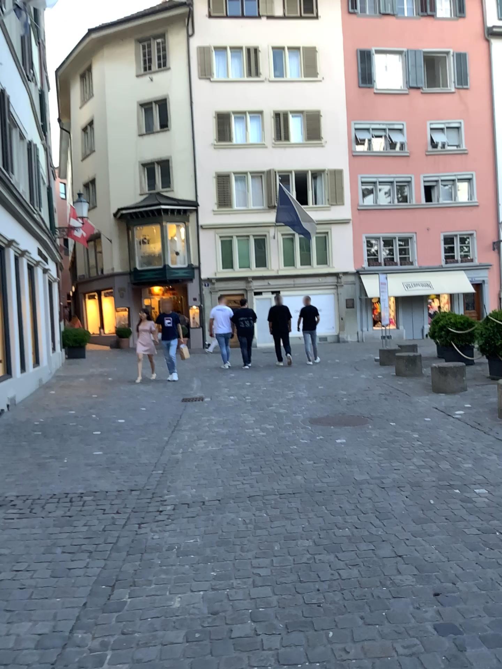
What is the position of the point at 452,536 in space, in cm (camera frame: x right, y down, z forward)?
(111, 115, 306)

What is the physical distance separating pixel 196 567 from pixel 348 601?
83 centimetres

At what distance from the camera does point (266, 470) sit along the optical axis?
450 cm

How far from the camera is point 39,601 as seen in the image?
262cm

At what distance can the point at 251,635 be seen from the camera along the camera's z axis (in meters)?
2.24

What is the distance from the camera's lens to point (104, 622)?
7.95ft

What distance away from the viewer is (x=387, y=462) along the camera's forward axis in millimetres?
4480

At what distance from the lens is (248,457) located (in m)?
4.91

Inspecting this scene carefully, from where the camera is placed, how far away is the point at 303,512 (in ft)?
11.6

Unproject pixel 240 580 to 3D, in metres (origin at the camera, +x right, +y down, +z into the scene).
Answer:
(-0.05, 1.22, 2.69)

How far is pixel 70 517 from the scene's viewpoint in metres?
3.70

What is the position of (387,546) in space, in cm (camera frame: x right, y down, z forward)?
(73, 116, 296)

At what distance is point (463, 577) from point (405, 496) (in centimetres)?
112

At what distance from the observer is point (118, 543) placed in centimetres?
324
